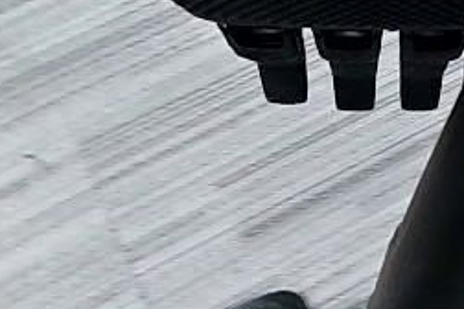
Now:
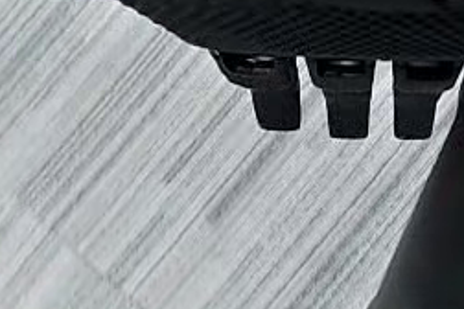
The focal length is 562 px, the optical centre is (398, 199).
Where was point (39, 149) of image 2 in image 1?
[118, 111]
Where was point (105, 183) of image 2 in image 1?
[163, 164]
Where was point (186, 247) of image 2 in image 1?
[210, 251]
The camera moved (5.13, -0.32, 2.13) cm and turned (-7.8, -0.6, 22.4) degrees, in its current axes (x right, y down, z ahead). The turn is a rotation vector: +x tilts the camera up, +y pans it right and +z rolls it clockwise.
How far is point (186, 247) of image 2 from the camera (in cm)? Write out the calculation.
Same point in image 1: (210, 251)
Lens distortion: small
With the camera's turn undone = (210, 251) rotated by (7.8, 0.6, -22.4) degrees = (237, 242)
Disparity in x = 237 - 186 = 51 px
Pixels from centre = 237 - 398 = -161 px
Depth = (focal length * move right - pixels from centre * move ahead) / disparity = (562 * 5.13 - (-161) * 2.13) / 51 = (2883.06 - (-342.93)) / 51 = 3225.99 / 51 = 63.3 cm
